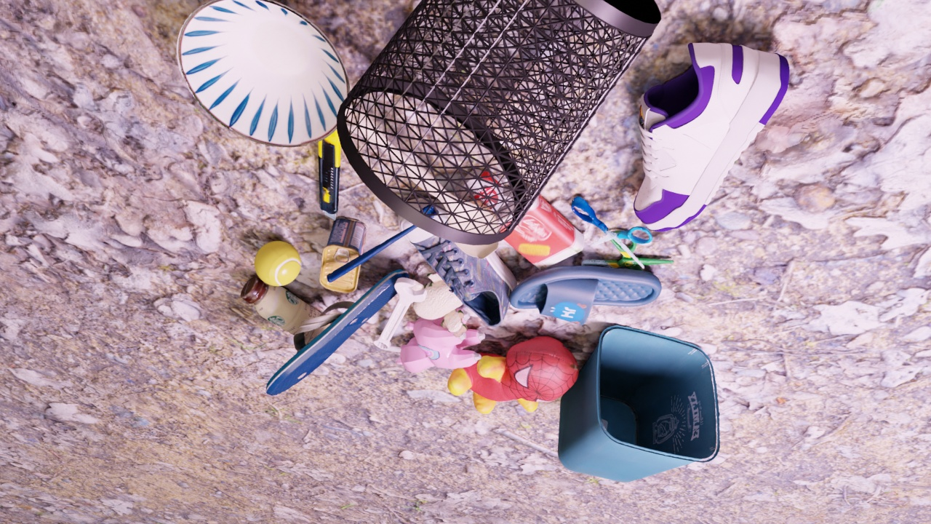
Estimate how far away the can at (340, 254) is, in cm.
94.1
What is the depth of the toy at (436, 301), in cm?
100.0
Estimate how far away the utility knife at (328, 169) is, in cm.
85.2
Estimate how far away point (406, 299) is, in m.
1.032
